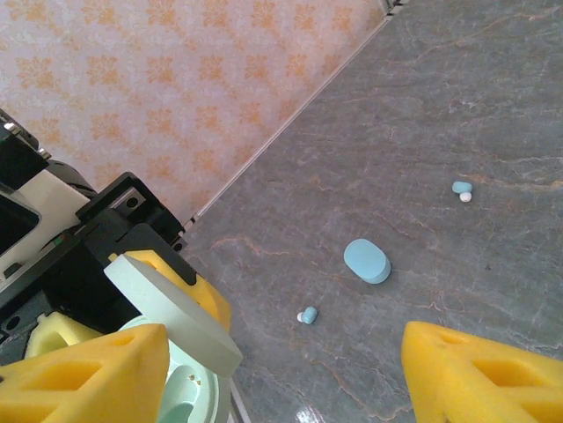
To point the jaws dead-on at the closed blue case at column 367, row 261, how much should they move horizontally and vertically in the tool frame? Right 0.096 m / down 0.159 m.
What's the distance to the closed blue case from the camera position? Approximately 0.403 m.
